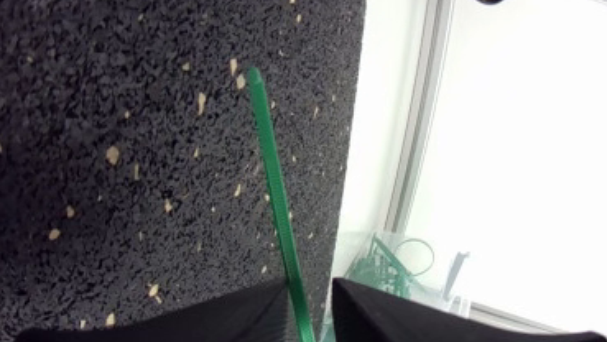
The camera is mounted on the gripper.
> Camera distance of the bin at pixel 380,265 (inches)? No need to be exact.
Looks like 21 in.
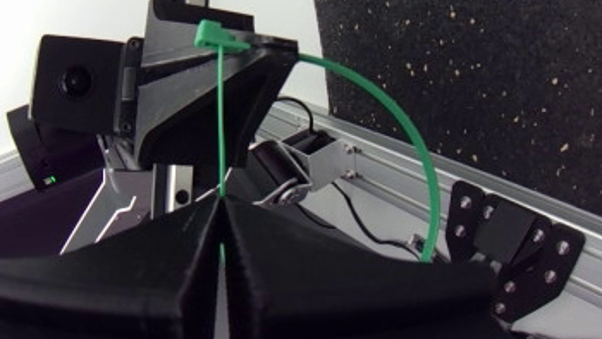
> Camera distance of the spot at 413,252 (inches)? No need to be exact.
Looks like 21 in.
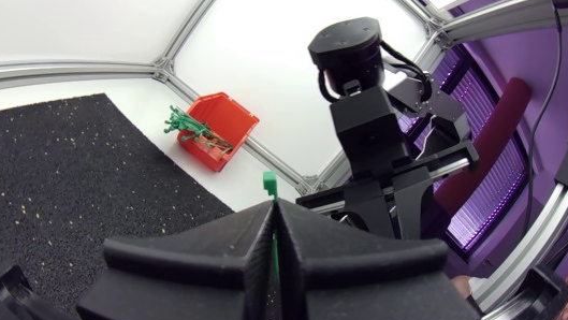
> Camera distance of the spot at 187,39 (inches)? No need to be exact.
Looks like 29 in.
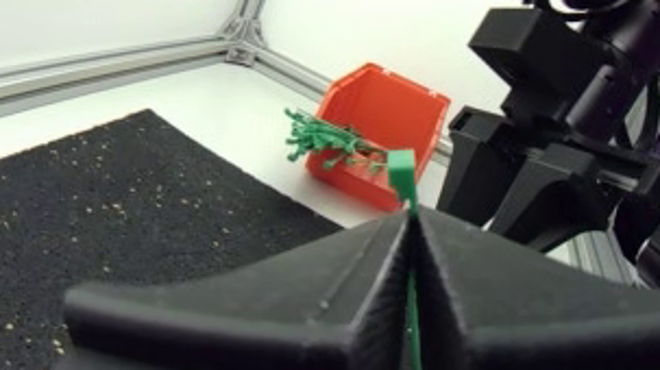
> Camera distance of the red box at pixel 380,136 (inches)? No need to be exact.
Looks like 30 in.
